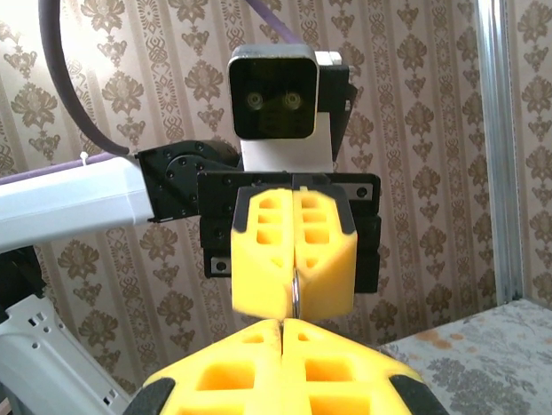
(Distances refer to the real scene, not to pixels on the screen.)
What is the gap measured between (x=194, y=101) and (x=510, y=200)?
0.711m

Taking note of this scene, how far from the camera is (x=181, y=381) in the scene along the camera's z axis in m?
0.064

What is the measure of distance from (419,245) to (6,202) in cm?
73.1

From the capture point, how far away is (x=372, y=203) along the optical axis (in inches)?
7.67

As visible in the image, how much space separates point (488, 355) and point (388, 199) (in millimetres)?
334

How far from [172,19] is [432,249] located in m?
0.701

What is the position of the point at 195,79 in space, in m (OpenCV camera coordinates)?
(-0.143, -0.228, 0.615)

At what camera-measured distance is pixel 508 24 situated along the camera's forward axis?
0.691 m

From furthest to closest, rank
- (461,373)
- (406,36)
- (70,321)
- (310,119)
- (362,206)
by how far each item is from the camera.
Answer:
(406,36) → (70,321) → (461,373) → (362,206) → (310,119)

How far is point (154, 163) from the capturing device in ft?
0.831

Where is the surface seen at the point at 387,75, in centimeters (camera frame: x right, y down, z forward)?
(22.6, -26.6, 69.7)

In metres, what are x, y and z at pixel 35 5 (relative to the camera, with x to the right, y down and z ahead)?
(-0.385, -0.322, 0.546)

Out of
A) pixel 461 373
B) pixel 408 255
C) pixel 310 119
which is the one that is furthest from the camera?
pixel 408 255

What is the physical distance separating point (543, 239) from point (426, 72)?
1.419 feet

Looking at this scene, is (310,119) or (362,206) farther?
(362,206)

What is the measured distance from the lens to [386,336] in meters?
0.777

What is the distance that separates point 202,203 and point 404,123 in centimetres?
63.8

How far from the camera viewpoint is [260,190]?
0.164 meters

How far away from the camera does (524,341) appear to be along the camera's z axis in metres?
0.621

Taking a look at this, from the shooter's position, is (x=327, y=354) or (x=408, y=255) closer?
(x=327, y=354)

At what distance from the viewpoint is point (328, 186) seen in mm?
168

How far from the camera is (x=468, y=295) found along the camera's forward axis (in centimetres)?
81.4

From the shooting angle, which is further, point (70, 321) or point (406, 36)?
point (406, 36)
